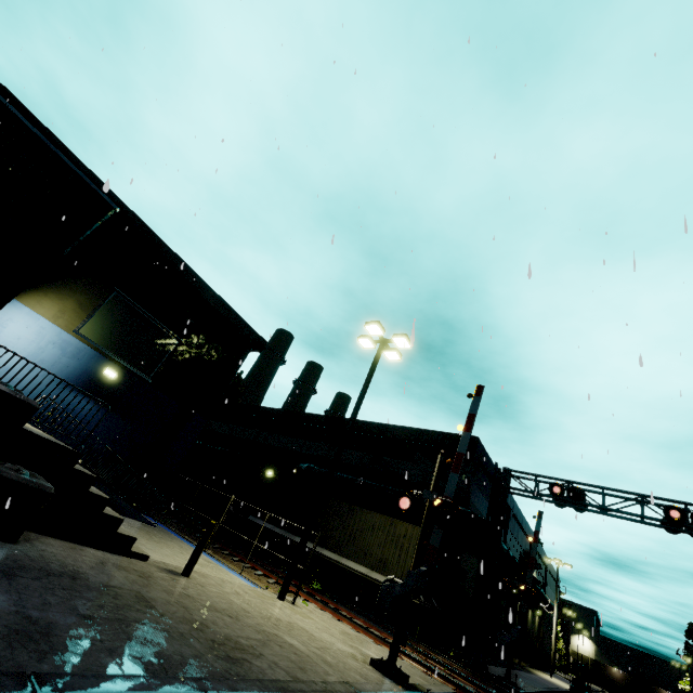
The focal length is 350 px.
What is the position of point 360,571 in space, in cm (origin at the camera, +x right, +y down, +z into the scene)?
(62, 1033, 1593)

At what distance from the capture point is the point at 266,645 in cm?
588

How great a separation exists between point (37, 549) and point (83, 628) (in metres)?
2.58

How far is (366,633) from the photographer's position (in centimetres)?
1073

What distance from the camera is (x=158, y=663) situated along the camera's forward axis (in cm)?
378

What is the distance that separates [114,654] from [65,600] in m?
1.23

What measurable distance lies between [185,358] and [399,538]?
14022mm

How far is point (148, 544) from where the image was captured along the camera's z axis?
1020cm

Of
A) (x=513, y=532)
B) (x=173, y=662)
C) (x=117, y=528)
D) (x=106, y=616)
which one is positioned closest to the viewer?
(x=173, y=662)

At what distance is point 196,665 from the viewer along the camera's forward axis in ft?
13.5

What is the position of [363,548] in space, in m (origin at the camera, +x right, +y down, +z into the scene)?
(0.81, 9.73, 16.70)

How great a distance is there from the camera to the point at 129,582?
589 cm

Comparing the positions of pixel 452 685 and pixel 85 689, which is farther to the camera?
pixel 452 685

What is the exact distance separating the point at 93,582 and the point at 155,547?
5.81m

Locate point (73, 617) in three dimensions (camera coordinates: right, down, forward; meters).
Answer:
(-3.08, 3.05, 3.90)

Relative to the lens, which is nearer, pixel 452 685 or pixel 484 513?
pixel 452 685

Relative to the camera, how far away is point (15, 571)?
14.4 feet

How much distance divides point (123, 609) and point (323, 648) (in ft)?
15.0

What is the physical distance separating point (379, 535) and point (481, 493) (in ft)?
32.3

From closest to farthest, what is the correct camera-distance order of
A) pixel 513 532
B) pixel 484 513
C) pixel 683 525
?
pixel 683 525
pixel 484 513
pixel 513 532

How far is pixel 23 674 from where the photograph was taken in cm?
268

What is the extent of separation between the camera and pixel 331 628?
9648 millimetres

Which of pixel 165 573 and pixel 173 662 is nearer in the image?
pixel 173 662
